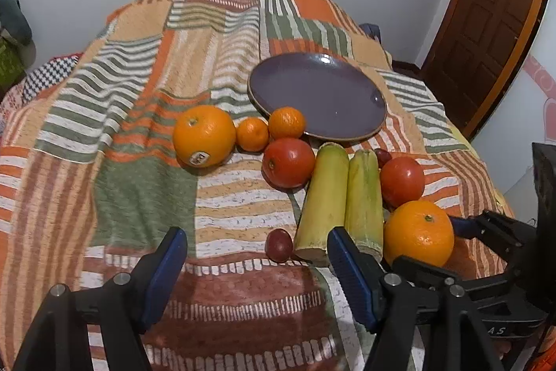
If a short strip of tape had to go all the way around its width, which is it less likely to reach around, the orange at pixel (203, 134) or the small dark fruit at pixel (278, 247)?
the orange
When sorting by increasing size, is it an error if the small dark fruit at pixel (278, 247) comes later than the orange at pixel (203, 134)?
yes
